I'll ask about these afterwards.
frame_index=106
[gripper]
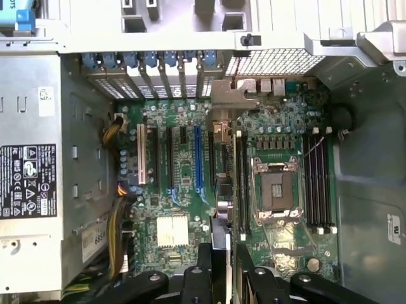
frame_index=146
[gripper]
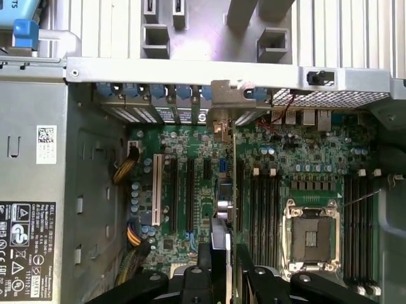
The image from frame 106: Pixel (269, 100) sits 37.9cm from the camera.
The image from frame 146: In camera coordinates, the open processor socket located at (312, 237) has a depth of 32.0cm.
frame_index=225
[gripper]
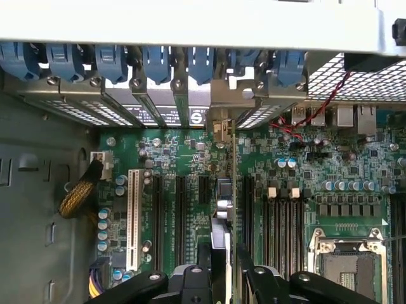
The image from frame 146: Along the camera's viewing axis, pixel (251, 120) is 27.3cm out.
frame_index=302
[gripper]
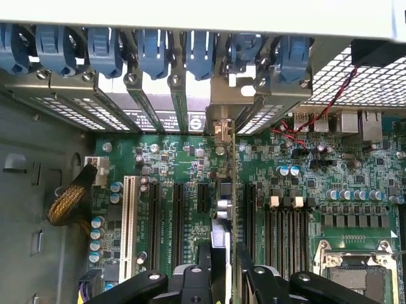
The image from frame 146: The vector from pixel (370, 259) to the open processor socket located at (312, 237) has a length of 8.2cm.
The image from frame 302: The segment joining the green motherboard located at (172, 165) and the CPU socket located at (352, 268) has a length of 18.2cm.
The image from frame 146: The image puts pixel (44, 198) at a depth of 16.4cm.
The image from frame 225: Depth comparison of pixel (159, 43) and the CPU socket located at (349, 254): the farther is the CPU socket located at (349, 254).
